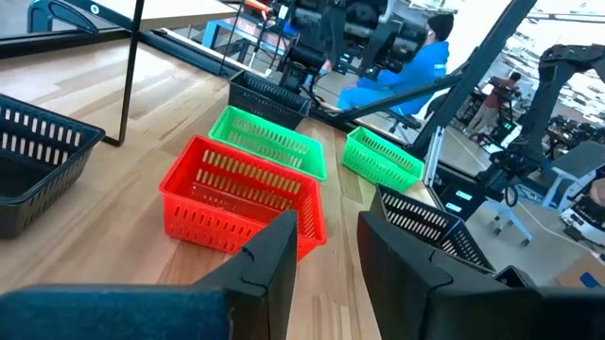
The left/right gap between the gripper fingers and the red basket located at (228, 190) measures 10.4 cm to the left.
From where the picture was taken, the red basket located at (228, 190) is about 37.2 cm away.
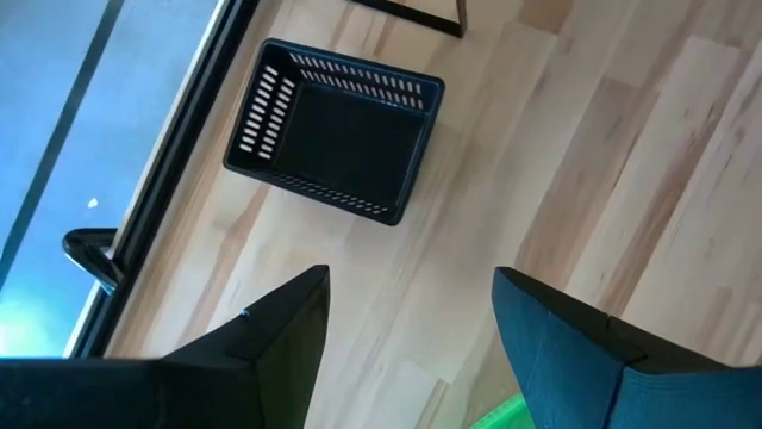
The left/right gap between the gripper fingers and the black basket located at (337, 114) measures 5.4 cm to the left.
From where the picture was taken, the black basket located at (337, 114) is about 35.5 cm away.
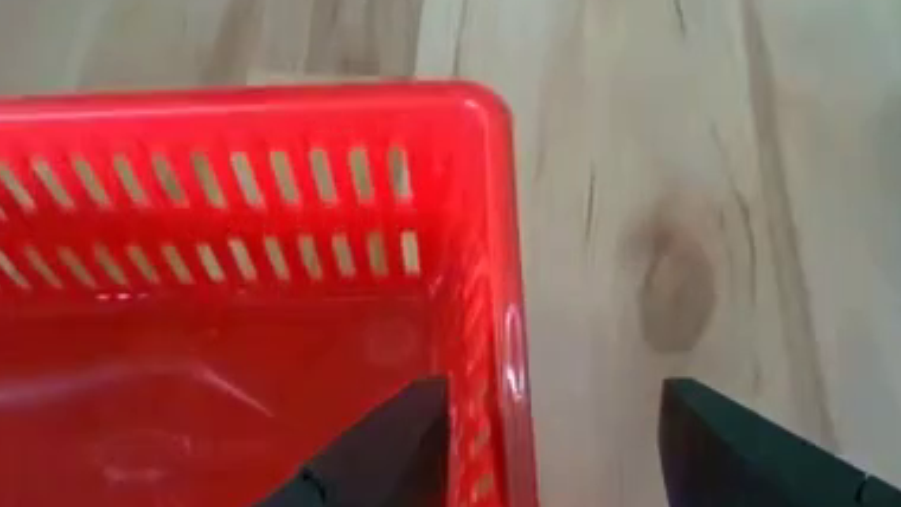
The left/right gap between the gripper fingers and the red basket located at (91, 294) measures 10.1 cm to the left.
From where the picture was taken, the red basket located at (91, 294) is about 17.1 cm away.
